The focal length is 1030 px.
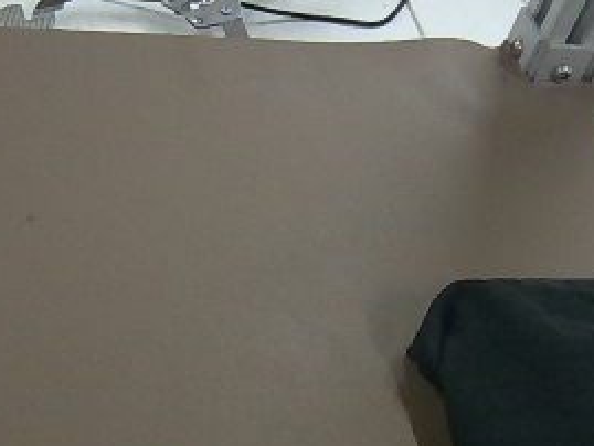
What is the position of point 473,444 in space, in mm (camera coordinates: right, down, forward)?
(63, 79, 363)

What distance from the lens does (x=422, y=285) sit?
41.9 centimetres

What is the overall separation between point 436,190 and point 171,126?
11.9cm

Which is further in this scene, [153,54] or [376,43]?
[376,43]

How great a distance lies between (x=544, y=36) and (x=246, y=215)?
186mm

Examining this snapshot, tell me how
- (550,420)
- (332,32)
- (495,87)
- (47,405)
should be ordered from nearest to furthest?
(47,405) < (550,420) < (495,87) < (332,32)

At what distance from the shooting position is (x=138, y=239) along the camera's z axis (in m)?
0.398

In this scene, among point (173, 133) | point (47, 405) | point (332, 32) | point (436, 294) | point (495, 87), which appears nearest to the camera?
point (47, 405)

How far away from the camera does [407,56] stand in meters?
0.521

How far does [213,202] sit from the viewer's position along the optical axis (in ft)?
1.385

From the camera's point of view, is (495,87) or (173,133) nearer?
(173,133)

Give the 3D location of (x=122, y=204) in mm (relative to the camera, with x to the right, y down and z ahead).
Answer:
(-69, -7, 409)

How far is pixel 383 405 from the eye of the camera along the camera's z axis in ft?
1.215

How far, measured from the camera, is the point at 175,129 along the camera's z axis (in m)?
0.446

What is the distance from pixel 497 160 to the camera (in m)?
0.483

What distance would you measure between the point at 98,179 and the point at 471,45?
21.9 centimetres

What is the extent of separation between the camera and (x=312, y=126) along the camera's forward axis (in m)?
0.469

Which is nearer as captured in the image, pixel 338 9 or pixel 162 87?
pixel 162 87

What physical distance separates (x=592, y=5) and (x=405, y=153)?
119 millimetres

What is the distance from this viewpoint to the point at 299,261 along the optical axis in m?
0.410

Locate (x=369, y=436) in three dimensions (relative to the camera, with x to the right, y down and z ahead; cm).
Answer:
(2.6, 7.6, 35.9)

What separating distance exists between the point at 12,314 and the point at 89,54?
0.497 ft

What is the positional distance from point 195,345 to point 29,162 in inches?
4.20
